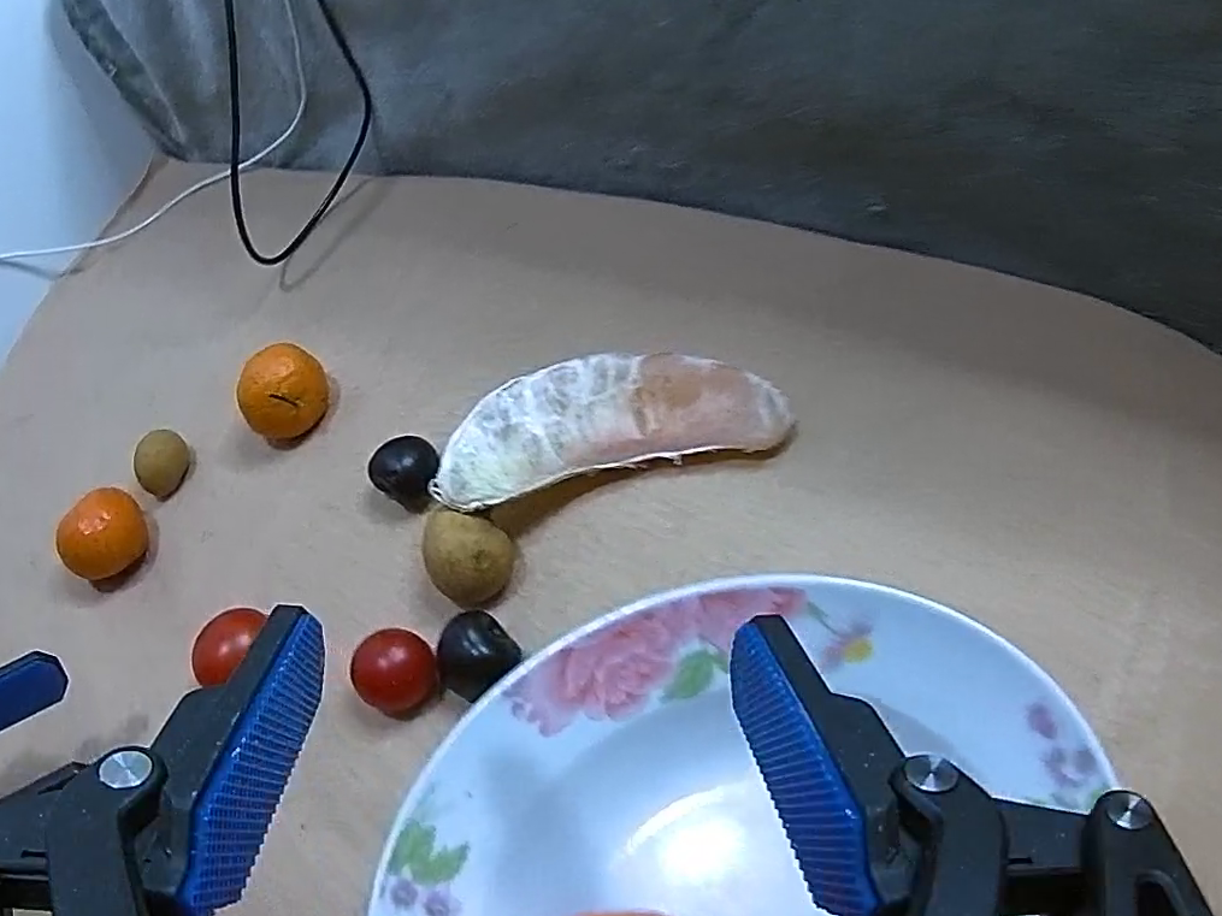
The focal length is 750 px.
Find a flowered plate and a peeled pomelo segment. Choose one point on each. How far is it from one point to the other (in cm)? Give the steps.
Flowered plate: pixel (598, 784), depth ≈ 17.3 cm
Peeled pomelo segment: pixel (606, 408), depth ≈ 22.7 cm
Offset in the image plane ≈ 9.7 cm
Depth offset = 22.7 - 17.3 = 5.4 cm
Total distance = √(offset in the image plane² + depth offset²) = √(9.7² + 5.4²) = 11.1 cm
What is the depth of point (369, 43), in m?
0.301
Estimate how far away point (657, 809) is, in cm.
17.0
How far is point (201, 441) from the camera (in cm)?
30.4
